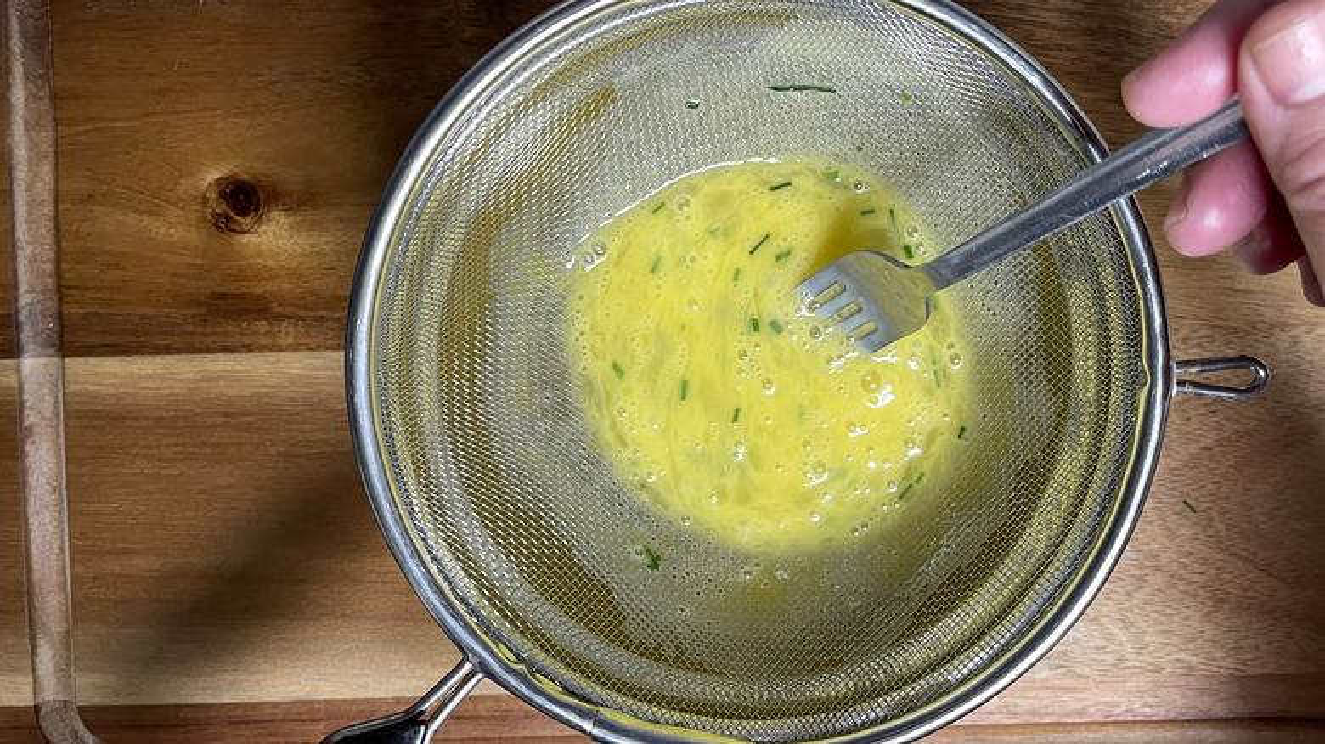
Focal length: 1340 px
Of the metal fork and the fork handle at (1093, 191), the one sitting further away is the metal fork.
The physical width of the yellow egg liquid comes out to 4.4 inches.
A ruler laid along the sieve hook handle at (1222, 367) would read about 0.9 inches.
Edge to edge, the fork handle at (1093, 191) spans 0.4 inches.
